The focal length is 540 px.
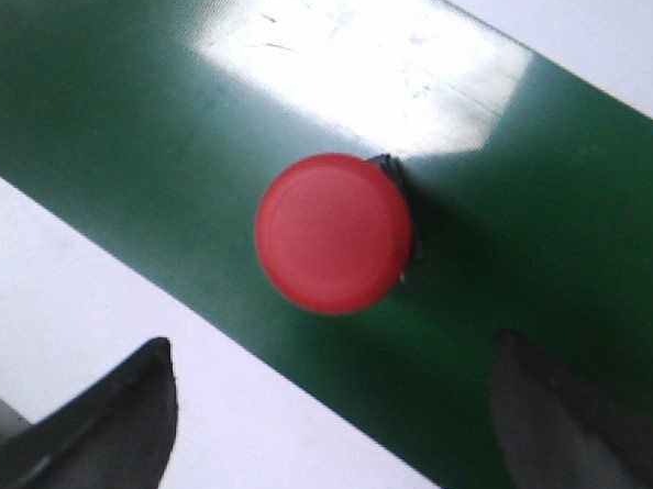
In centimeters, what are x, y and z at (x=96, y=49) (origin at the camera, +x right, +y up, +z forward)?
(-9.1, 7.7, 21.4)

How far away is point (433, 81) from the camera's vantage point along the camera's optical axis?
19.0 cm

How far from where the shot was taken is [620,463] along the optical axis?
0.069 meters

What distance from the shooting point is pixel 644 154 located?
180mm

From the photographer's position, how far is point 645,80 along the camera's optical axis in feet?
0.789

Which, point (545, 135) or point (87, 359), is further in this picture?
point (87, 359)

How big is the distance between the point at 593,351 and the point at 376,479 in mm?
143

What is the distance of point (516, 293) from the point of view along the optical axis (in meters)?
0.193

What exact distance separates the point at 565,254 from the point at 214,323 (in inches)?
5.27

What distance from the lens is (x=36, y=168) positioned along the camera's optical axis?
22.5cm

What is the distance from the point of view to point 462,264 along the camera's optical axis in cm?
19.6

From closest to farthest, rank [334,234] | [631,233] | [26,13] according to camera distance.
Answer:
[334,234], [631,233], [26,13]

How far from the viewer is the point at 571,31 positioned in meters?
0.244

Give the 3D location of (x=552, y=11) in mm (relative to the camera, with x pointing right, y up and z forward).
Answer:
(103, 106, 245)

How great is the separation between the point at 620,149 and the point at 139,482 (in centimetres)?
17.2

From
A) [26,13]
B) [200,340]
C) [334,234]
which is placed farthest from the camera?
[200,340]

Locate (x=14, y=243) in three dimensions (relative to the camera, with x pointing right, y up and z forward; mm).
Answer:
(-178, 1, 314)

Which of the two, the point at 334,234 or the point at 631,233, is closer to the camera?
the point at 334,234

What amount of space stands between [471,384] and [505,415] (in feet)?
0.312

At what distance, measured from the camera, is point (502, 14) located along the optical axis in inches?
9.79

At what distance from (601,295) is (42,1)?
0.785 feet

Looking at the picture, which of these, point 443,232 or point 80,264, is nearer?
point 443,232

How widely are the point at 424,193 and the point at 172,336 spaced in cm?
17.4
